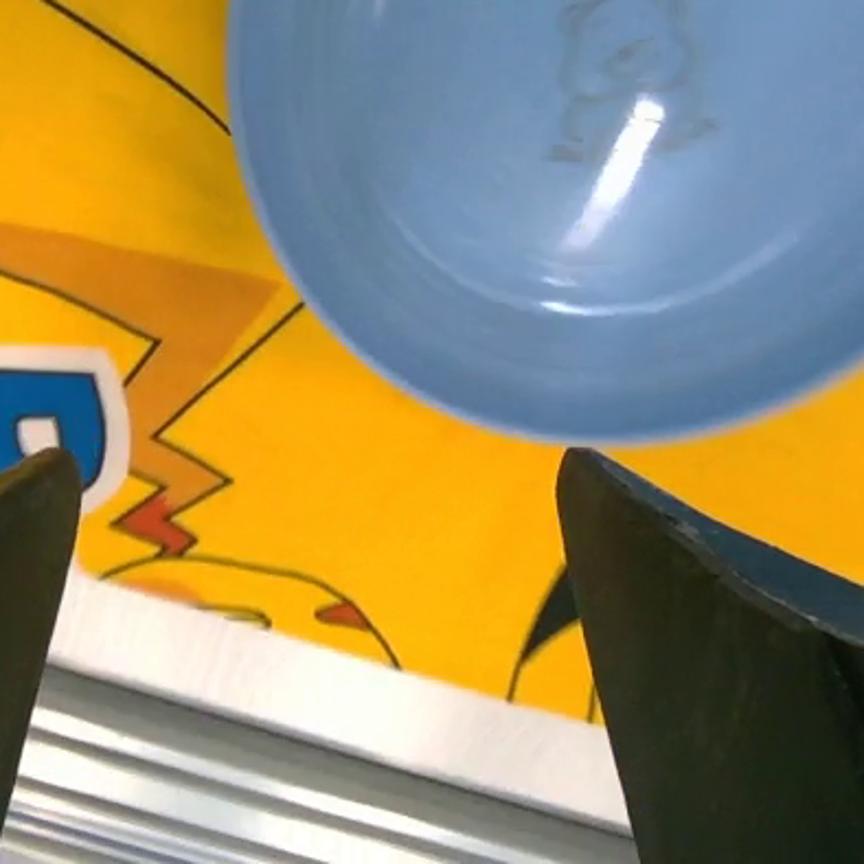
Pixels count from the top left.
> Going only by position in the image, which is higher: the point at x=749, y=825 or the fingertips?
The fingertips.
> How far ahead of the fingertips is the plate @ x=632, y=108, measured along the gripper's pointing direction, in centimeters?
About 11.9 centimeters.
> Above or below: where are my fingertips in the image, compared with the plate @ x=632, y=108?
Below.
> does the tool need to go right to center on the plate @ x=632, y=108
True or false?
True.
